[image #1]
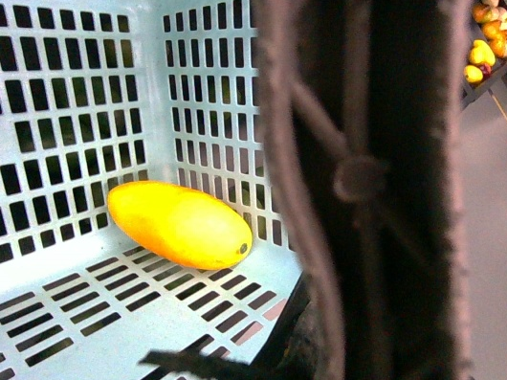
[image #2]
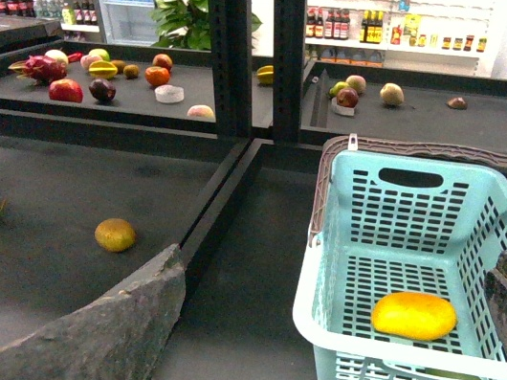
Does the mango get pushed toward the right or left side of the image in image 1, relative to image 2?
left
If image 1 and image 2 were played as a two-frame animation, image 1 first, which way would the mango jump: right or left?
right
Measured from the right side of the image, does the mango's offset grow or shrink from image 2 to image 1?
grow
